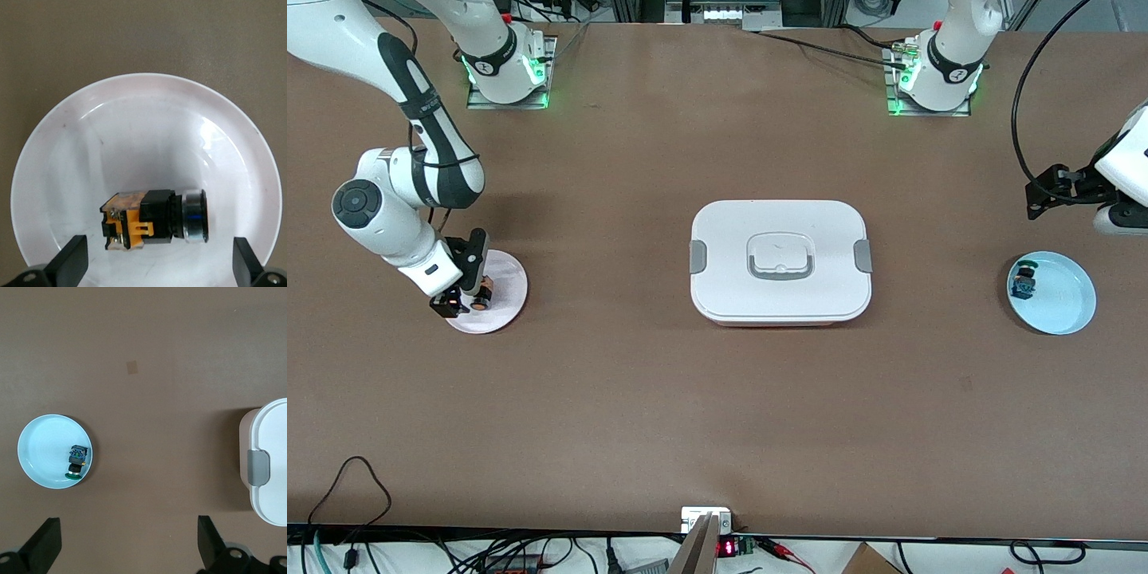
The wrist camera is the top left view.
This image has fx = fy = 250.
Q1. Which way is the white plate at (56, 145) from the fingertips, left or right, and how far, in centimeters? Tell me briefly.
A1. It comes to 7.5 centimeters left.

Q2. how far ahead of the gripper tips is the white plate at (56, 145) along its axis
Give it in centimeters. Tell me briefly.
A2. Close to 1.9 centimeters.

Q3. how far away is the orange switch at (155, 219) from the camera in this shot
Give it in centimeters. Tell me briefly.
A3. Approximately 15.3 centimeters.

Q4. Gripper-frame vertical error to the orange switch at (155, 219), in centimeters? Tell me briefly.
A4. Looks like 2.0 centimeters up.

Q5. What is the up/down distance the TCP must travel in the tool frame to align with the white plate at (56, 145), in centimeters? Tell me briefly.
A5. Go 6.3 centimeters up.

